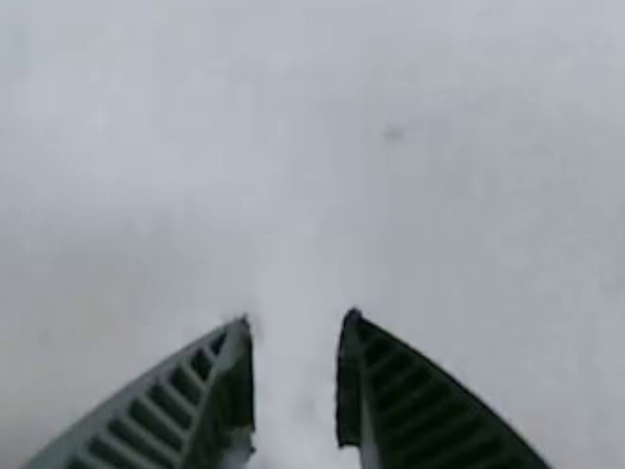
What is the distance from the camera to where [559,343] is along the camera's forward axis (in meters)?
0.189

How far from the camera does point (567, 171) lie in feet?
0.672

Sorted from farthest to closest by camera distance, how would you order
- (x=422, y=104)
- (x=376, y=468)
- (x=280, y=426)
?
(x=422, y=104), (x=280, y=426), (x=376, y=468)

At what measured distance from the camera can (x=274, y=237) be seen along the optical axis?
186 mm

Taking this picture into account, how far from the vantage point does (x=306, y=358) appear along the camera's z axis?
0.178 meters

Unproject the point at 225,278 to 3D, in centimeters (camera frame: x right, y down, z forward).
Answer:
(-1.8, 0.9, 18.1)

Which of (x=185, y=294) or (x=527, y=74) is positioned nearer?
(x=185, y=294)

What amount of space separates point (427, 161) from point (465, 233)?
0.75 inches

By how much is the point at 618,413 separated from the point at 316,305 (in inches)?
2.67

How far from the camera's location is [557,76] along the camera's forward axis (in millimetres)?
214

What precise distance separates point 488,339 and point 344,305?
0.032m

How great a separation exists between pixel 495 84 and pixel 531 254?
1.75 inches

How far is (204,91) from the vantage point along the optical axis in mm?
196

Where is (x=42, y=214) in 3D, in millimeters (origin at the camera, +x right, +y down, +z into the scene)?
(-57, -4, 179)

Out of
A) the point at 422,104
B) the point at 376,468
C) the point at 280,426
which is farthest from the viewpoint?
the point at 422,104

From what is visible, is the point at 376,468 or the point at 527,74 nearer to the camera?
the point at 376,468

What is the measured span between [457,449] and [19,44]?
142 mm

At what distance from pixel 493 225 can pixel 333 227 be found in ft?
0.123

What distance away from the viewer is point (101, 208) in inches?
7.15

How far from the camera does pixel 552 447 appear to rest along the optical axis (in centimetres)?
18.0

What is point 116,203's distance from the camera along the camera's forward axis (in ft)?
0.599

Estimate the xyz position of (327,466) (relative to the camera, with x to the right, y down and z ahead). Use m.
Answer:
(0.003, 0.045, 0.171)

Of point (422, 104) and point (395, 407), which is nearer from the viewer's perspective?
point (395, 407)
